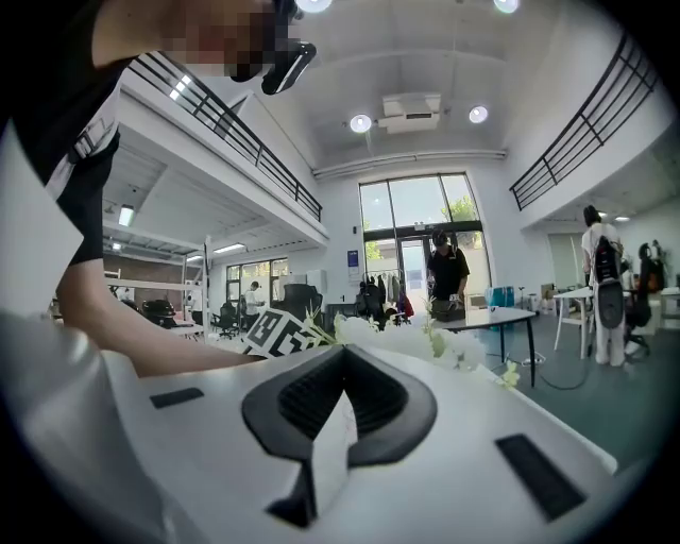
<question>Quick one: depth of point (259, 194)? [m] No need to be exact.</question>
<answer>2.0 m</answer>
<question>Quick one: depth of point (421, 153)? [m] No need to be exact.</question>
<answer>3.6 m</answer>
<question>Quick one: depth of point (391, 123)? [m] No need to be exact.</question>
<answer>3.1 m</answer>
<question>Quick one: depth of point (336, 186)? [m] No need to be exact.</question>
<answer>4.7 m</answer>
